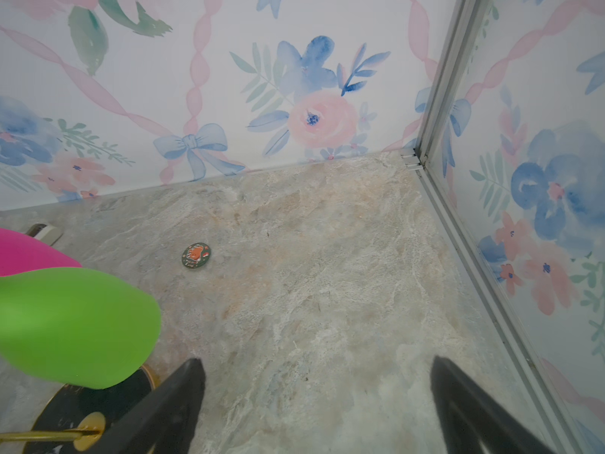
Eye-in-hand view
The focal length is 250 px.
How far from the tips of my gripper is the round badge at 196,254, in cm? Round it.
42 cm
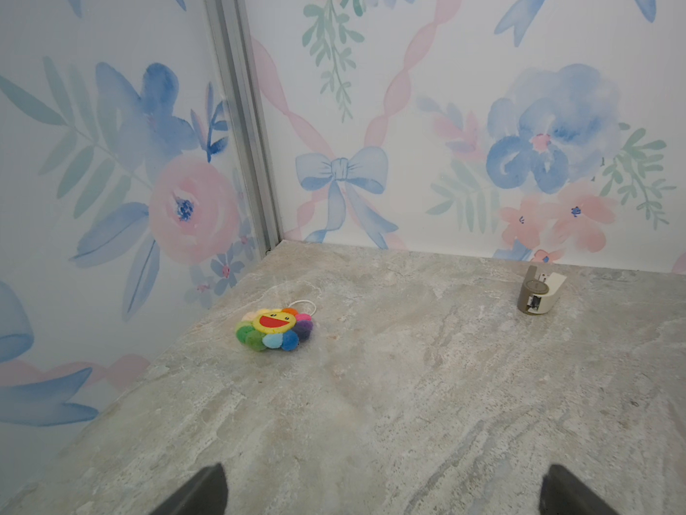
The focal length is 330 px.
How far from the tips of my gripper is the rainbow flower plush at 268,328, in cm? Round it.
24 cm
